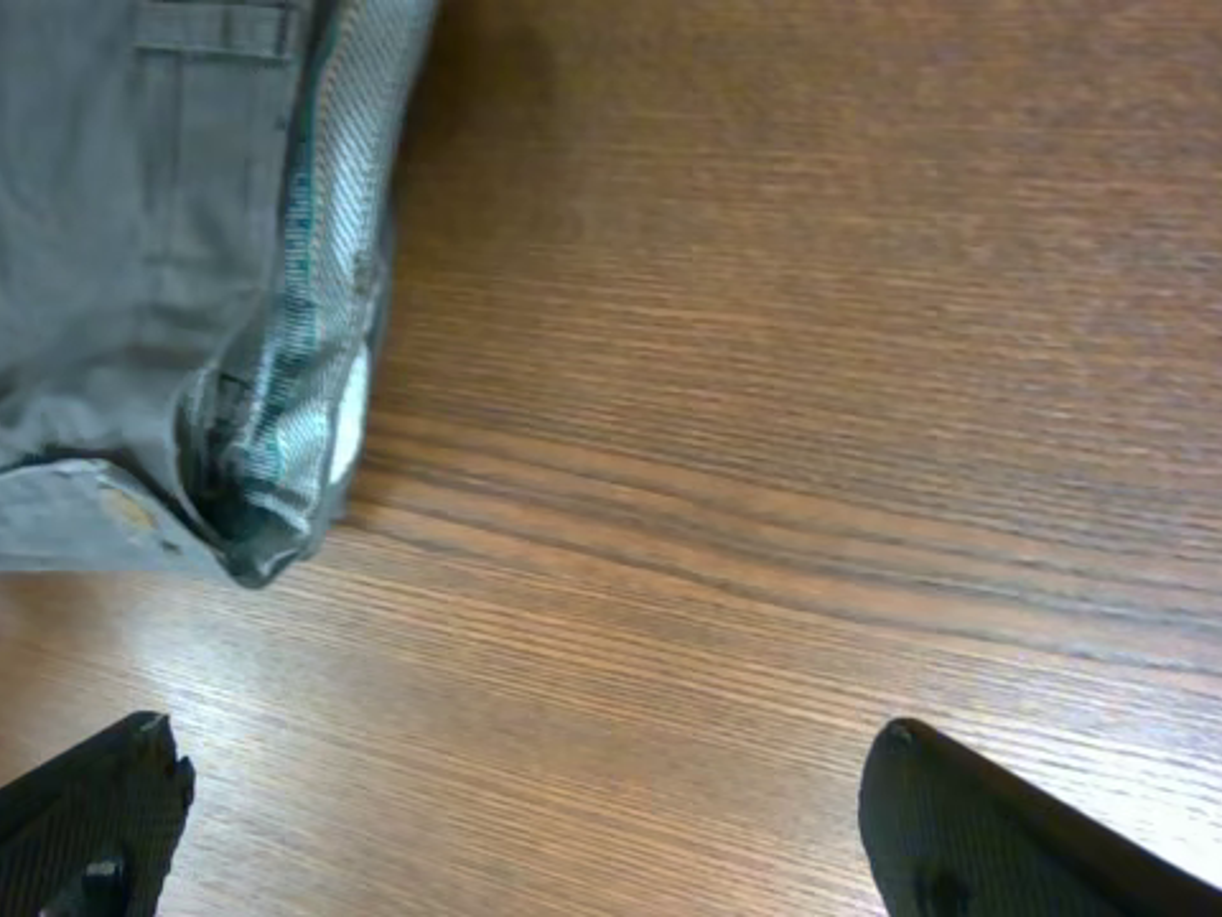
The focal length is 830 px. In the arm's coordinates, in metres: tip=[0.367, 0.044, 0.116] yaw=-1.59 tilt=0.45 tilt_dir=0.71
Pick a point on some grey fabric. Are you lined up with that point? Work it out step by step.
Grey fabric: pixel (52, 189)
Spot straight below the gripper: (674, 546)
Offset right in the picture ~ -0.161 m
Offset up in the picture ~ 0.093 m
Picture right, in the arm's axes = (cos(yaw), sin(yaw)) = (cos(-1.59), sin(-1.59)) = (-0.019, -1.000)
Picture up, in the arm's axes = (-sin(yaw), cos(yaw)) = (1.000, -0.019)
Move = offset right * picture right + offset up * picture up = -0.161 * (-0.019, -1.000) + 0.093 * (1.000, -0.019) = (0.096, 0.159) m
Goal = tip + move = (0.367, 0.044) + (0.096, 0.159) = (0.463, 0.203) m
Distance to move = sqrt(0.096**2 + 0.159**2) = 0.186 m
Lined up (within 0.02 m)? 0.186 >= 0.02, so no
